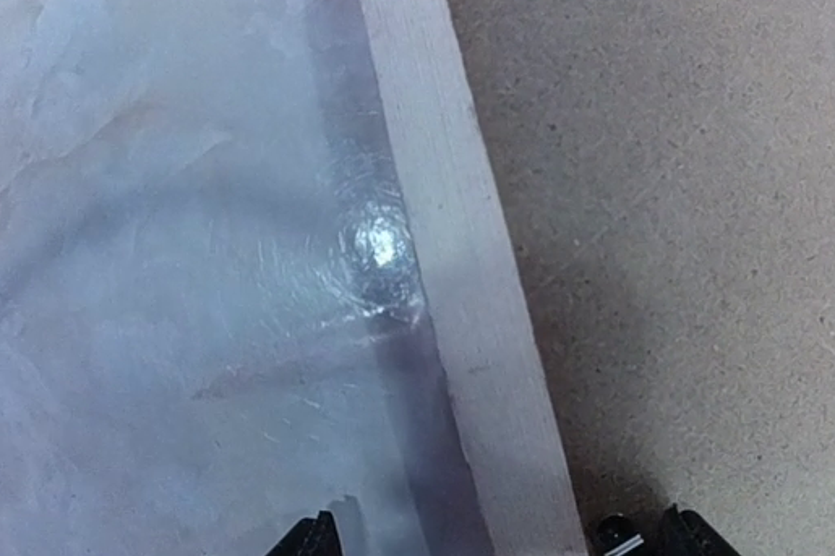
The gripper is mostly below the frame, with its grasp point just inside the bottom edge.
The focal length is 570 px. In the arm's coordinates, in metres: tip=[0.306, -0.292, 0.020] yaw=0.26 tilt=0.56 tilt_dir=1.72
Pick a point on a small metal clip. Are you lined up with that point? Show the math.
Small metal clip: pixel (621, 550)
Spot straight below the gripper: (491, 523)
Error right in the image ~ 0.024 m
Error up in the image ~ -0.004 m
Image right, in the arm's axes = (cos(yaw), sin(yaw)) = (cos(0.26), sin(0.26)) = (0.966, 0.257)
Image up, in the arm's axes = (-sin(yaw), cos(yaw)) = (-0.257, 0.966)
Move = error right * image right + error up * image up = 0.024 * (0.966, 0.257) + (-0.004) * (-0.257, 0.966) = (0.024, 0.002) m
New position = tip + move = (0.306, -0.292) + (0.024, 0.002) = (0.330, -0.290) m
Distance to move = sqrt(0.024**2 + 0.002**2) = 0.024 m
Lined up (within 0.02 m)? 0.024 >= 0.02, so no
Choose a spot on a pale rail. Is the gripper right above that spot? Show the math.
Pale rail: pixel (458, 245)
Spot straight below the gripper: (491, 523)
Error right in the image ~ -0.006 m
Error up in the image ~ 0.053 m
Image right, in the arm's axes = (cos(yaw), sin(yaw)) = (cos(0.26), sin(0.26)) = (0.966, 0.257)
Image up, in the arm's axes = (-sin(yaw), cos(yaw)) = (-0.257, 0.966)
Move = error right * image right + error up * image up = -0.006 * (0.966, 0.257) + 0.053 * (-0.257, 0.966) = (-0.019, 0.050) m
New position = tip + move = (0.306, -0.292) + (-0.019, 0.050) = (0.287, -0.242) m
Distance to move = sqrt((-0.019)**2 + 0.050**2) = 0.053 m
Lined up (within 0.02 m)? 0.053 >= 0.02, so no
